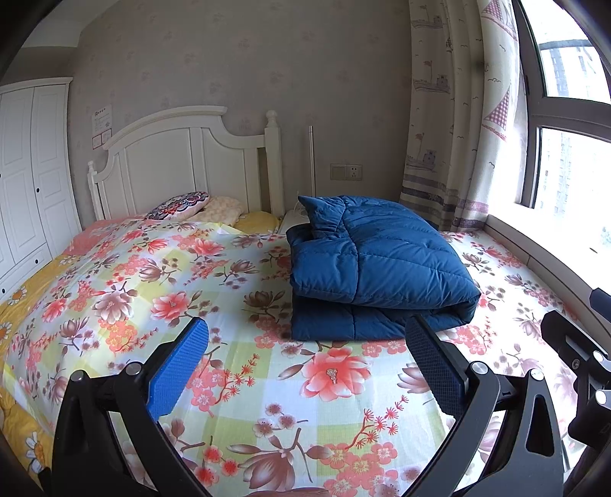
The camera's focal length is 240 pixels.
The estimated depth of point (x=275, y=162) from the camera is 115.3 centimetres.
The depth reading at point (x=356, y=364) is 25.2 centimetres.
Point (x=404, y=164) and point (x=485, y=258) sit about 87.9 centimetres from each other.
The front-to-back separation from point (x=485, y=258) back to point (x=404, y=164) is 71.3 centimetres.
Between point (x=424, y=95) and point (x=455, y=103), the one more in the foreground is point (x=455, y=103).
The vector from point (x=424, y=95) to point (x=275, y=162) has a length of 81.1 centimetres.
